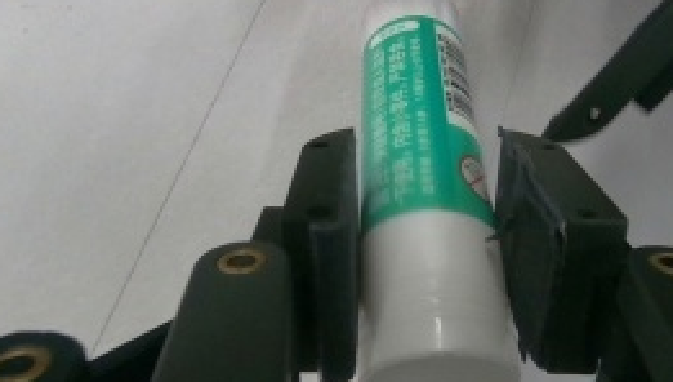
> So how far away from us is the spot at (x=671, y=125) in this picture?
About 18.1 cm
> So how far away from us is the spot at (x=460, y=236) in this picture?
About 8.2 cm
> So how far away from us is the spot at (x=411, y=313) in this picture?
About 7.5 cm
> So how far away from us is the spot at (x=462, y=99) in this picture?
About 10.3 cm
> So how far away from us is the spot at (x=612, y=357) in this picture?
About 7.3 cm
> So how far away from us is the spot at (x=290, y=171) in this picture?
About 17.9 cm
